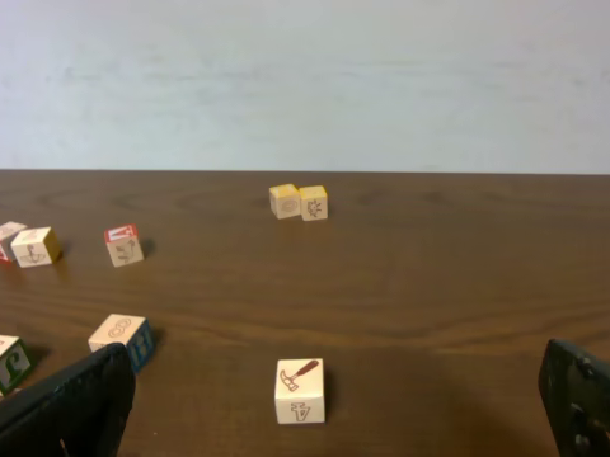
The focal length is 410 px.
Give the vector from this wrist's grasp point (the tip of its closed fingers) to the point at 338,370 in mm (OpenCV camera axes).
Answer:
(20, 68, 204)

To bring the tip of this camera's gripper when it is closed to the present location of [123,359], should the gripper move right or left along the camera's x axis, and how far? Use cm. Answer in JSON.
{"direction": "left", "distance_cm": 4.6}

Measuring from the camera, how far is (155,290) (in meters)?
0.391

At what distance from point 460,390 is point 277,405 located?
0.125m

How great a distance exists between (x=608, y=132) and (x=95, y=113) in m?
0.712

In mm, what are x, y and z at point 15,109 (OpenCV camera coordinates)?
(-424, -175, 625)

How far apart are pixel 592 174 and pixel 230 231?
50.0 cm

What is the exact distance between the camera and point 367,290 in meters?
0.372

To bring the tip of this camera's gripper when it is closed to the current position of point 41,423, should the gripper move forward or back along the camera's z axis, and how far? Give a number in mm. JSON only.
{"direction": "back", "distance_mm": 23}

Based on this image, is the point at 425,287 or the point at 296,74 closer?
the point at 425,287

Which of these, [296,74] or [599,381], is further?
[296,74]

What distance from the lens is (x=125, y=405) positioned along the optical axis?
3.83 inches

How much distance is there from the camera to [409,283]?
0.375 meters

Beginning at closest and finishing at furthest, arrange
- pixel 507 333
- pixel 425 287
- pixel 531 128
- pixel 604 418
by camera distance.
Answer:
pixel 604 418 < pixel 507 333 < pixel 425 287 < pixel 531 128

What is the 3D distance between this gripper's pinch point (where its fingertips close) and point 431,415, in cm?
20.4

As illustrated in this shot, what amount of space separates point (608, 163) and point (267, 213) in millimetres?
471

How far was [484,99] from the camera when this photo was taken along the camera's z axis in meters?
0.524

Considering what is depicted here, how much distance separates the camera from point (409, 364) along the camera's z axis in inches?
11.71

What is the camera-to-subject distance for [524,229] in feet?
1.453

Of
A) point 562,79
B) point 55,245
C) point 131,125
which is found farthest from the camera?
point 131,125

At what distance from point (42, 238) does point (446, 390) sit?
1.321 feet

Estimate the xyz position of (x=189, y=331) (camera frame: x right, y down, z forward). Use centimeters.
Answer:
(-9.3, 8.5, 34.3)

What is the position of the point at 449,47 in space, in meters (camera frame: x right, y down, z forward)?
(0.180, -0.225, 0.500)

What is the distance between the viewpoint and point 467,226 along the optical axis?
1.493ft

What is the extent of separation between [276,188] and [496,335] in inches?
11.30

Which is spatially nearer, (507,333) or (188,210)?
(507,333)

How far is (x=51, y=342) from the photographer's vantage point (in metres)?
0.342
